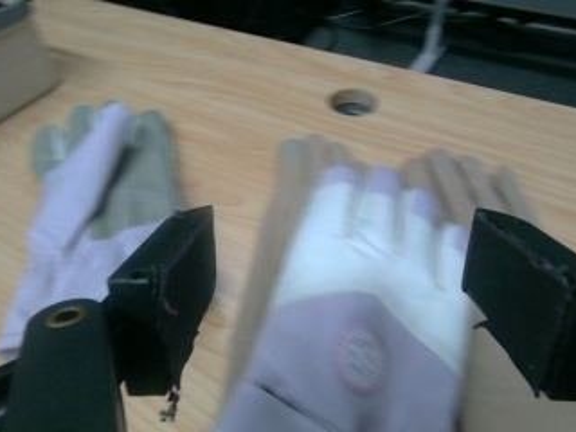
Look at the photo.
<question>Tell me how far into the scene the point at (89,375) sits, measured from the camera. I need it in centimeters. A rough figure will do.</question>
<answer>Approx. 5 centimeters</answer>
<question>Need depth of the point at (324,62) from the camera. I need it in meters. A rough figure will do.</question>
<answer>Approx. 0.45 meters</answer>
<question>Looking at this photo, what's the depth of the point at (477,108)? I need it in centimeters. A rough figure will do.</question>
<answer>Approx. 38 centimeters</answer>
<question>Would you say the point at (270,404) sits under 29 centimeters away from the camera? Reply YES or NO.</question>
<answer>YES</answer>
